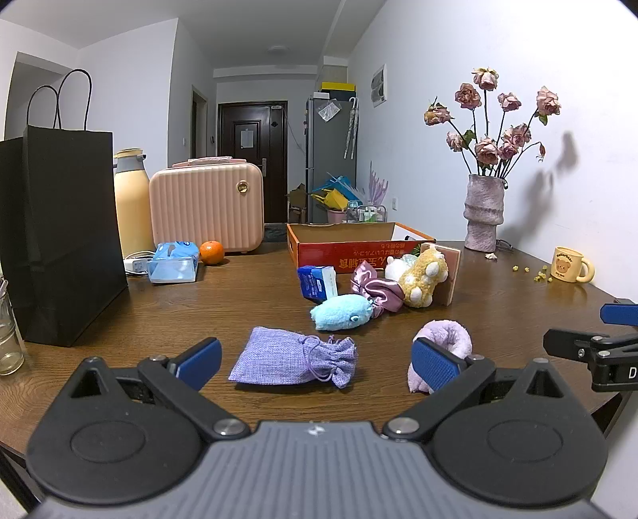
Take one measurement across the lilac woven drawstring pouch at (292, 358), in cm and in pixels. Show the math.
True size ≈ 12.6 cm
Edges: (241, 353), (355, 366)
Apparent size = √((355 - 241)² + (366 - 353)²) = 115 px
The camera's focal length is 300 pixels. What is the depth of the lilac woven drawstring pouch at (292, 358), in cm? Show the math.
Distance from the camera = focal length · true size / apparent size = 300 · 12.6 / 115 = 32.9 cm
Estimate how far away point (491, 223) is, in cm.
80.8
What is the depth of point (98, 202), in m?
0.430
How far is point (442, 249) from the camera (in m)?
0.486
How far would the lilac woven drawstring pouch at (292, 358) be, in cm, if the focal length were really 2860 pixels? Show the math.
Distance from the camera = focal length · true size / apparent size = 2860 · 12.6 / 115 = 313.4 cm
